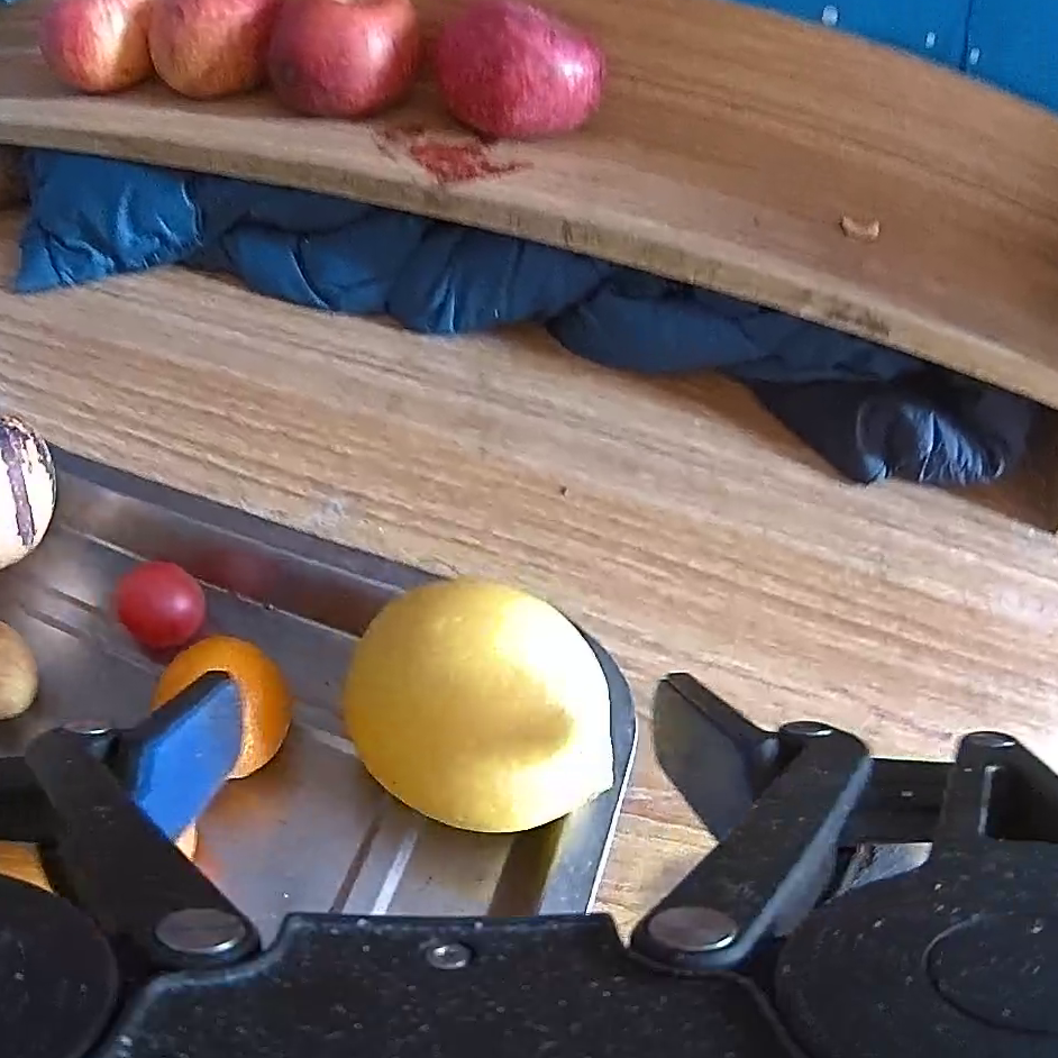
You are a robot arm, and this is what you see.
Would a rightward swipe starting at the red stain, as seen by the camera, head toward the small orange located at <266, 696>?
no
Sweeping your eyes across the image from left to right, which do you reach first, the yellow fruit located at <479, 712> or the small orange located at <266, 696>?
the small orange
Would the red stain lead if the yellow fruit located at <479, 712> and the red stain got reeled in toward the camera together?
no
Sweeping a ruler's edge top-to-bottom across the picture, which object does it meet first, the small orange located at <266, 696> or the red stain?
the red stain
